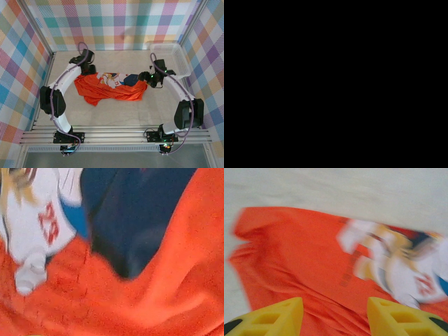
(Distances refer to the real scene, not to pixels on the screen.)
The distance from the spot at pixel 141,298 to the spot at pixel 210,182 is 3.4 inches.
The spot at pixel 182,319 and the spot at pixel 197,281 sit about 1.2 inches from each other.
Seen from the camera, the spot at pixel 210,182 lies at a depth of 6.4 inches.
The spot at pixel 23,306 is at a depth of 12.3 inches.
In camera coordinates, the spot at pixel 197,281 has a depth of 7.0 inches.
The range from the camera to the spot at pixel 182,319 is 7.5 inches.
The depth of the spot at pixel 59,182 is 11.4 inches.
The depth of the spot at pixel 220,223 is 6.5 inches.
